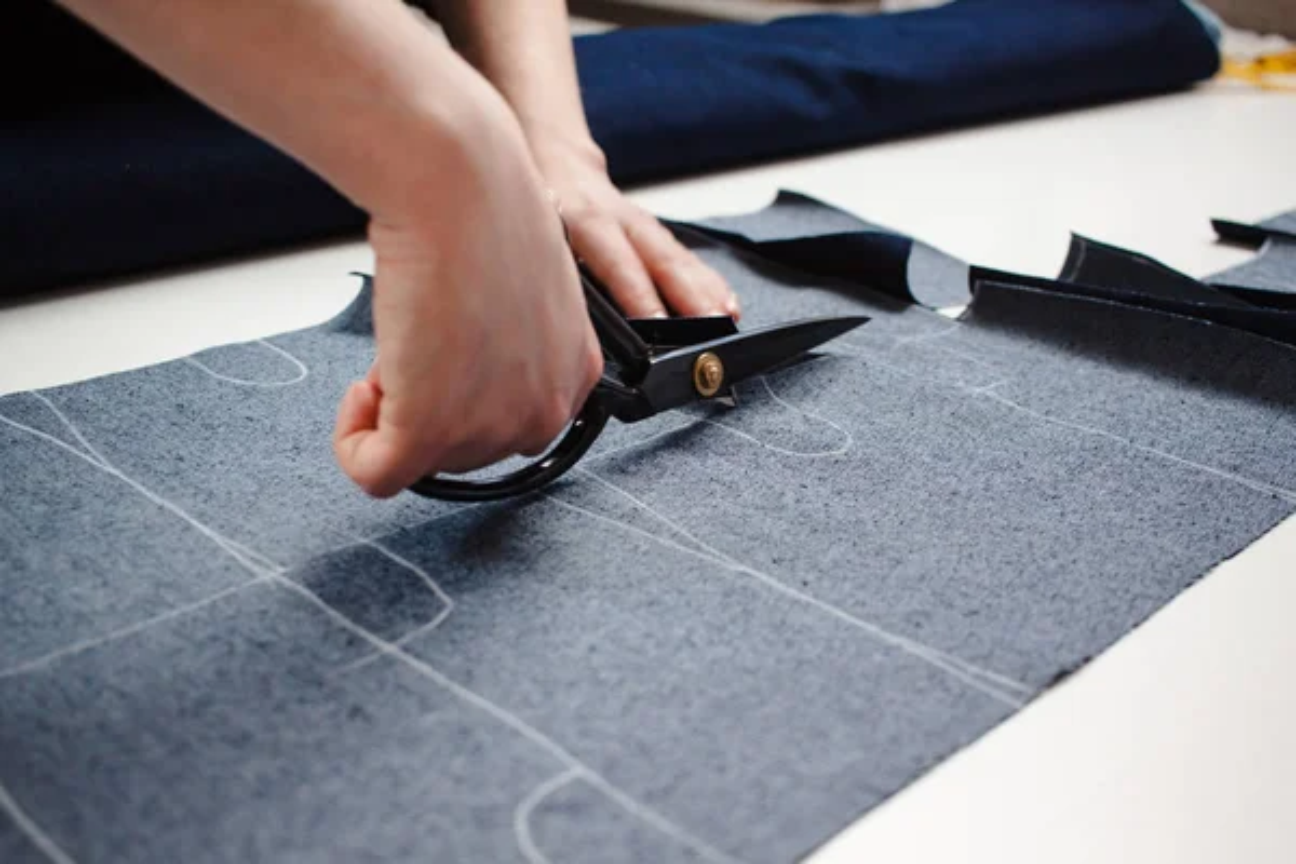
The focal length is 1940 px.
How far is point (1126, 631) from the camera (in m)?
0.82
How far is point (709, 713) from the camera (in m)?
0.76
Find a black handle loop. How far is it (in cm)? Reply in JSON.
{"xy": [530, 471], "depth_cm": 90.7}
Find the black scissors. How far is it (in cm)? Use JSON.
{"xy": [649, 381], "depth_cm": 96.0}
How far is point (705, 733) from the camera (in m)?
0.74
